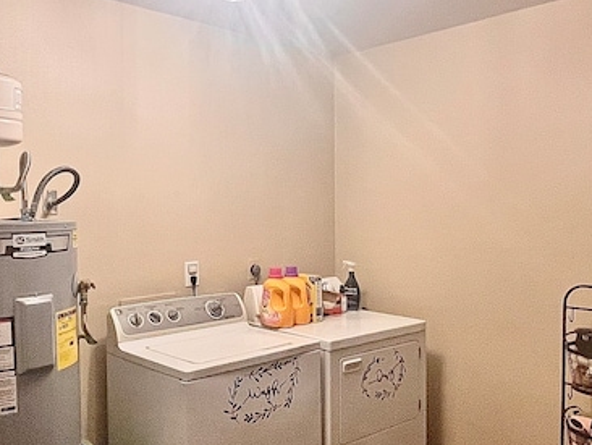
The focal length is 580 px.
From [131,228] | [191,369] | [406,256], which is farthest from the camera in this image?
[406,256]

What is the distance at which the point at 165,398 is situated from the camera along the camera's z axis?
6.65 feet

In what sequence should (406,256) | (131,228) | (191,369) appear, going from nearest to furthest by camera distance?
(191,369) < (131,228) < (406,256)

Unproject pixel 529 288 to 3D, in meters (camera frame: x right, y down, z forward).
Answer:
(1.05, 0.30, 2.55)

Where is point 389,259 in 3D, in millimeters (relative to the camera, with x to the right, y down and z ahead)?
(510, 204, 3138)

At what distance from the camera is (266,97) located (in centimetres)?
308

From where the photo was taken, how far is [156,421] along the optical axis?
208cm

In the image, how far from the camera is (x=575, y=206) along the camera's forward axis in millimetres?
2410

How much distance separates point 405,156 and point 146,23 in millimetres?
1409

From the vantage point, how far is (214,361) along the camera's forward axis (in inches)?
80.0

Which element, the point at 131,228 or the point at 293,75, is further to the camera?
the point at 293,75

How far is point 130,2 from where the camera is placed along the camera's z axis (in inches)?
100

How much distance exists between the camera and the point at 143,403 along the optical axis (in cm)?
215

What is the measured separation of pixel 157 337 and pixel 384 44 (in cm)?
191

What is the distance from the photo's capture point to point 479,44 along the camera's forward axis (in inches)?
107

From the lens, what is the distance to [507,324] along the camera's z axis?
2627mm

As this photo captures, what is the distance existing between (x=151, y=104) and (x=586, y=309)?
2.09m

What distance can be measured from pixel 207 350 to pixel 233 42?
156 cm

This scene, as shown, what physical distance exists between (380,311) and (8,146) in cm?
198

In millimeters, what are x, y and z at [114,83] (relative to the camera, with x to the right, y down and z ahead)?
(-774, -593, 2530)

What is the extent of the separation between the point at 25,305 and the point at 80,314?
0.42 metres

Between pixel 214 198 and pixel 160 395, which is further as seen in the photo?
pixel 214 198
